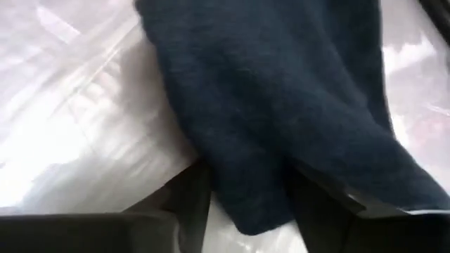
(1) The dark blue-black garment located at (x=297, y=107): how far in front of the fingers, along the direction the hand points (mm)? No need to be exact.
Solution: 8 mm.
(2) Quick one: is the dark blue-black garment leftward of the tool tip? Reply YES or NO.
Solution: NO.
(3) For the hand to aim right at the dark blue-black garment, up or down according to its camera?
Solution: Up.
